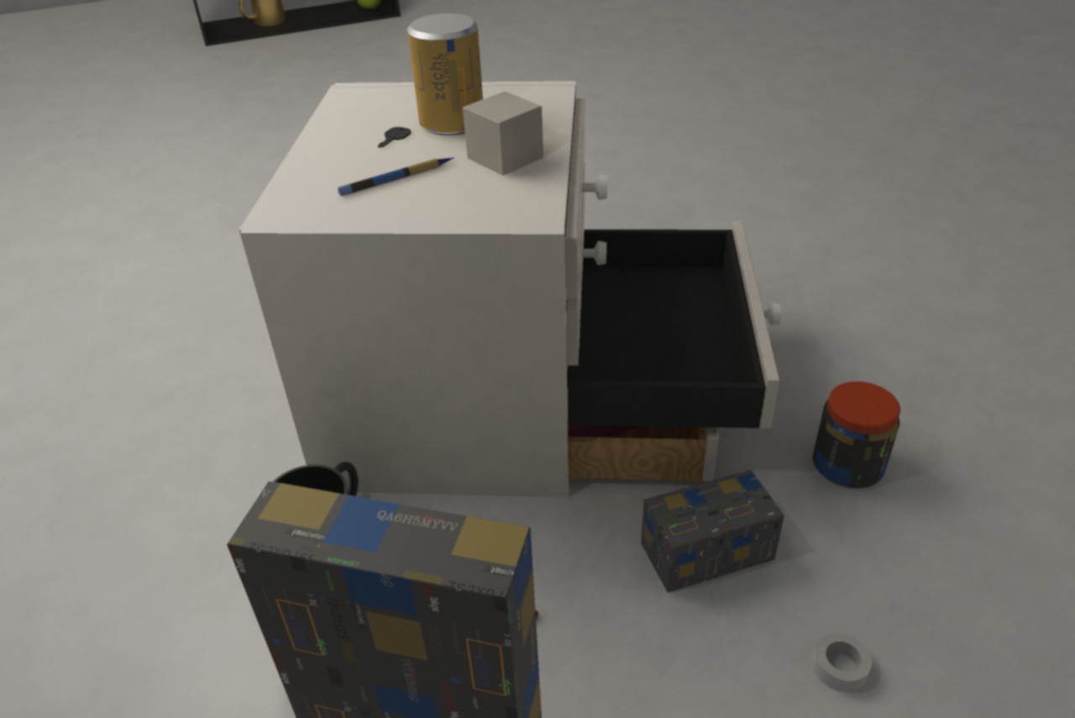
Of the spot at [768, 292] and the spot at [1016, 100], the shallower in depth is the spot at [768, 292].
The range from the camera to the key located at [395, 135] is 95 cm.
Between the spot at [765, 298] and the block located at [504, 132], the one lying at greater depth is the spot at [765, 298].
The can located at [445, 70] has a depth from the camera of 91 cm.
